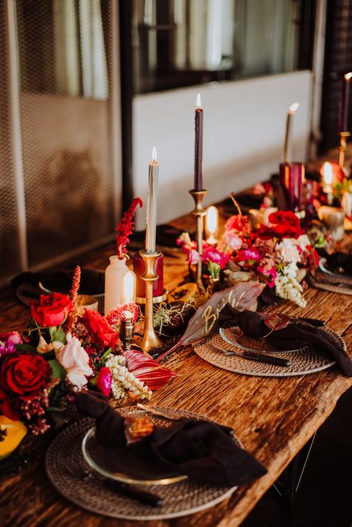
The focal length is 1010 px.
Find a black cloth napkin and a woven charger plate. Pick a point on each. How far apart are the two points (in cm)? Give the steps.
Black cloth napkin: at (178, 445), depth ~ 184.9 cm
Woven charger plate: at (113, 500), depth ~ 176.8 cm
Difference across the image ~ 13.9 cm
Depth difference = 184.9 - 176.8 = 8.1 cm
Straight-line distance = sqrt(difference across the image**2 + depth difference**2) = sqrt(13.9**2 + 8.1**2) = 16.1 cm
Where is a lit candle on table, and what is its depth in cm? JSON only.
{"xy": [152, 203], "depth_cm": 215.0}
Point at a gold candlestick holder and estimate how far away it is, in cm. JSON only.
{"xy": [148, 309], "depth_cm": 224.8}
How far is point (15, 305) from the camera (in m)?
2.62
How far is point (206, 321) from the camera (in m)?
2.34
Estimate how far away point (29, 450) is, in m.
1.92
